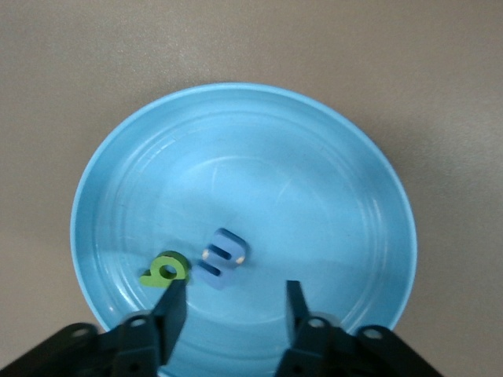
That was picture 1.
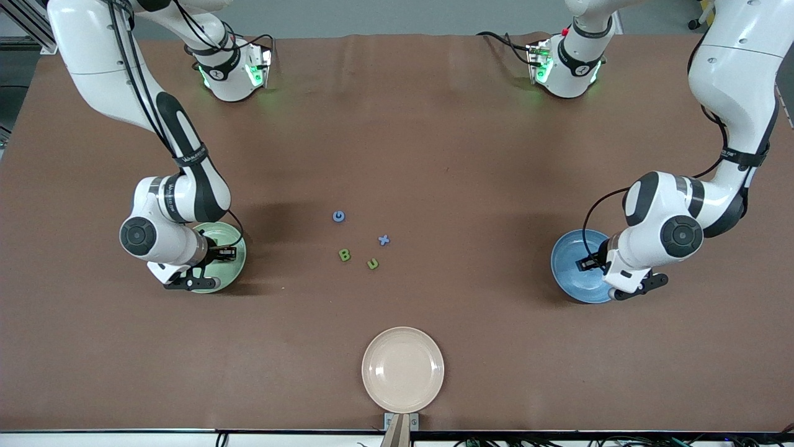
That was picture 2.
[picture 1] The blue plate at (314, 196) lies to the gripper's right.
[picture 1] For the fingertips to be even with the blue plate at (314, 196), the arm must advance 27 mm.
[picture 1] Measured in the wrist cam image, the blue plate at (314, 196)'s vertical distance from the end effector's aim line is 57 mm up.
